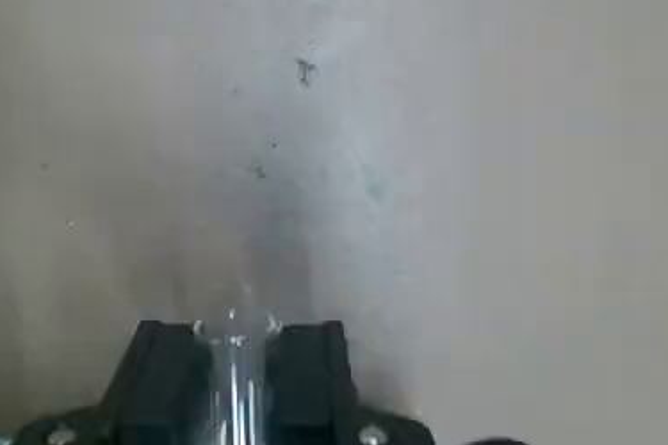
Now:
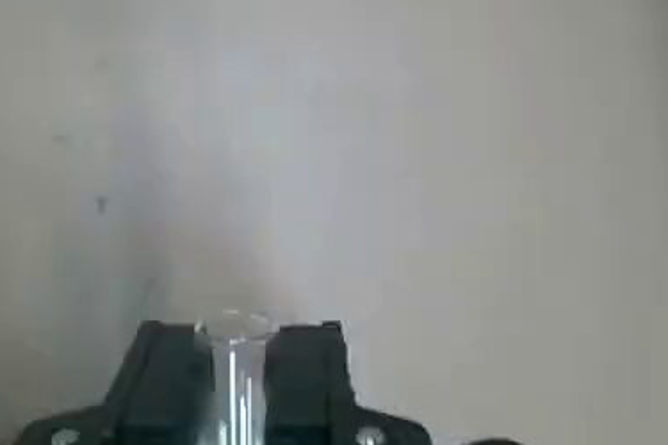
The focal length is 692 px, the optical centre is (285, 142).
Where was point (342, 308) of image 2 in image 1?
[655, 256]
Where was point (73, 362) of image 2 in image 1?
[257, 301]
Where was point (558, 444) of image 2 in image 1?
out of view
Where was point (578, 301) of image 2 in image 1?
out of view
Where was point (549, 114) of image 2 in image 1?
out of view
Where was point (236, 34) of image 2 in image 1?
out of view
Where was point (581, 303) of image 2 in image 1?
out of view
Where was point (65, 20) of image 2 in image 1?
out of view
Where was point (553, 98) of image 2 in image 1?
out of view
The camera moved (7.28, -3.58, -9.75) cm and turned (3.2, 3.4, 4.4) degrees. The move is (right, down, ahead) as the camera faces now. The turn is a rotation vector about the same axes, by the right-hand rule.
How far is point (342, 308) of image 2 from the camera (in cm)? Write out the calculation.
Match in image 1: (655, 256)
Lens distortion: small
Corrected for the turn = (655, 256) rotated by (-3.2, -3.4, -4.4) degrees = (616, 265)
Shift in x = 616 - 342 = 274 px
Pixels from centre = 616 - 285 = 331 px
Depth = (focal length * move right - pixels from centre * move ahead) / shift = (692 * 7.28 - 331 * (-9.75)) / 274 = (5037.76 - (-3227.25)) / 274 = 8265.01 / 274 = 30.2 cm
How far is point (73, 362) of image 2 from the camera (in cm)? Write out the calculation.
Match in image 1: (257, 301)
Lens distortion: small
Corrected for the turn = (257, 301) rotated by (-3.2, -3.4, -4.4) degrees = (229, 346)
Shift in x = 229 - 73 = 156 px
Pixels from centre = 229 - 285 = -56 px
Depth = (focal length * move right - pixels from centre * move ahead) / shift = (692 * 7.28 - (-56) * (-9.75)) / 156 = (5037.76 - 546) / 156 = 4491.76 / 156 = 28.8 cm
